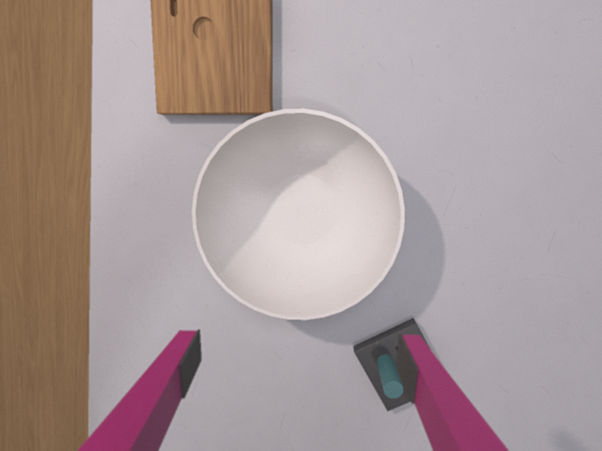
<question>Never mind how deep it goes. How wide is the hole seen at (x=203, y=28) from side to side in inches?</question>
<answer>0.8</answer>
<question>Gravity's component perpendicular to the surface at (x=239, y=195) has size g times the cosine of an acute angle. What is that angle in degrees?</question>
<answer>44</answer>
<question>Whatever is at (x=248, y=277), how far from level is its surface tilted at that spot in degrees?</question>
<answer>63</answer>
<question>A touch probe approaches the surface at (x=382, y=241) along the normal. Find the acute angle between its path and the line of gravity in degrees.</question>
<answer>66</answer>
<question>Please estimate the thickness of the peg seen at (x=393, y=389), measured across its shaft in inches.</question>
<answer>0.7</answer>
